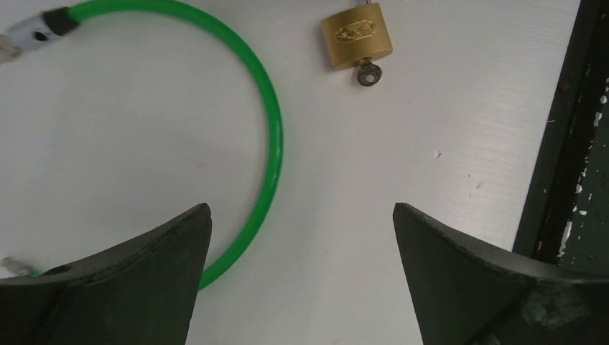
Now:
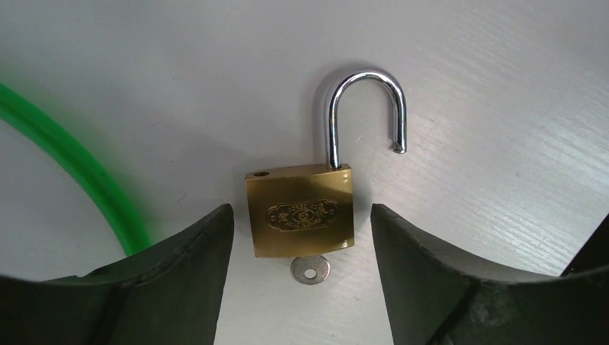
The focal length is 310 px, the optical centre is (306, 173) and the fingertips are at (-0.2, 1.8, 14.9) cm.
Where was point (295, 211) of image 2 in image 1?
[351, 29]
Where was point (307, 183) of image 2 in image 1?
[354, 12]
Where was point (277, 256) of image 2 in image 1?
[346, 63]
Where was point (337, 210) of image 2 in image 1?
[375, 25]
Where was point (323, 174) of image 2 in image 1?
[362, 6]
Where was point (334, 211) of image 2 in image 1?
[374, 26]
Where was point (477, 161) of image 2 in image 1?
out of view
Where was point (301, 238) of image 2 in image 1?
[358, 43]
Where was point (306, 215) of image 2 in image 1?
[358, 31]
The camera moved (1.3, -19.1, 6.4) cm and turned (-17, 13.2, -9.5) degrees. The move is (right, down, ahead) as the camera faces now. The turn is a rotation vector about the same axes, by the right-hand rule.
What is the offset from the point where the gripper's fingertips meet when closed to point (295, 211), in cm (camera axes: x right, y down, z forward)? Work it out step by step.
Match in image 1: (351, 29)
Lens distortion: small
Without the rotation = (351, 29) rotated by (17, -13.2, 9.5) degrees = (317, -95)
Disparity in y = -95 - 211 = -306 px
Pixels from centre = -95 - 173 = -268 px
Depth = (focal length * move down - pixels from centre * move ahead) / disparity = (310 * (-19.1) - (-268) * 6.4) / (-306) = (-5921 - (-1715.2)) / (-306) = -4205.8 / (-306) = 13.7 cm
Right of the camera = (x - centre x) * depth / focal length = (295 - 306) * 13.7 / 310 = -0.5 cm
Down from the camera = (y - centre y) * depth / focal length = (211 - 173) * 13.7 / 310 = 1.7 cm
Offset = (right, down, depth) - fingertips = (-0.5, 1.7, 13.7) - (-0.2, 1.8, 14.9) = (-0.3, -0.1, -1.2) cm
Between the fingers? maybe
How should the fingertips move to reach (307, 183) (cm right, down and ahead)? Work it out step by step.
Match in image 1: (354, 12)
Lens distortion: small
Without the rotation = (354, 12) rotated by (17, -13.2, 9.5) degrees = (325, -118)
Disparity in y = -118 - 183 = -301 px
Pixels from centre = -118 - 173 = -291 px
Depth = (focal length * move down - pixels from centre * move ahead) / disparity = (310 * (-19.1) - (-291) * 6.4) / (-301) = (-5921 - (-1862.4)) / (-301) = -4058.6 / (-301) = 13.5 cm
Right of the camera = (x - centre x) * depth / focal length = (307 - 306) * 13.5 / 310 = 0.0 cm
Down from the camera = (y - centre y) * depth / focal length = (183 - 173) * 13.5 / 310 = 0.4 cm
Offset = (right, down, depth) - fingertips = (0.0, 0.4, 13.5) - (-0.2, 1.8, 14.9) = (0.2, -1.4, -1.4) cm
Between the fingers? no
